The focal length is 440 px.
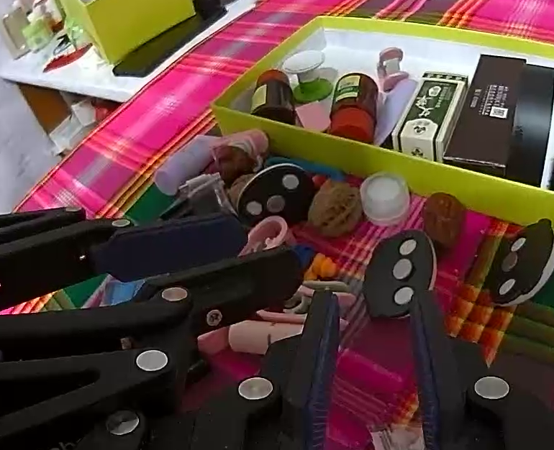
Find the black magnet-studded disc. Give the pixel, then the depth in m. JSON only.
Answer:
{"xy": [401, 272], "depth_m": 0.201}

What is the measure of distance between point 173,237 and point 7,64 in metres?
1.022

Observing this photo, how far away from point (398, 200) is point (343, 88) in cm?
9.6

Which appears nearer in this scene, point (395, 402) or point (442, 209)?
point (395, 402)

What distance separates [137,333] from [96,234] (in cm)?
6.2

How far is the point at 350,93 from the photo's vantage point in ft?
0.915

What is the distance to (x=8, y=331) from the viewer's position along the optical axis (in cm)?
9.0

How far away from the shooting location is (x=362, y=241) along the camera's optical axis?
0.799 ft

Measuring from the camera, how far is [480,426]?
70 mm

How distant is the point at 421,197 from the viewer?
0.244 m

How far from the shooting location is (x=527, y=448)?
57 millimetres

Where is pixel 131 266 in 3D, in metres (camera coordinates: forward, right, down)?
(0.151, -0.052, 0.015)

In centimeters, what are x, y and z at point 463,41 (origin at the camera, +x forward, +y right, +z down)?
(30.5, 14.2, -14.5)

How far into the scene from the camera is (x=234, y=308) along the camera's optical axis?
126 mm

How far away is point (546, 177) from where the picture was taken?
0.224 meters

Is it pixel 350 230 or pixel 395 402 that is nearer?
pixel 395 402

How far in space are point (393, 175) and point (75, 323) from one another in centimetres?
19.3

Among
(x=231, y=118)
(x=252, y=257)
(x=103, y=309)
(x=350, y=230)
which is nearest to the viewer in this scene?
(x=103, y=309)
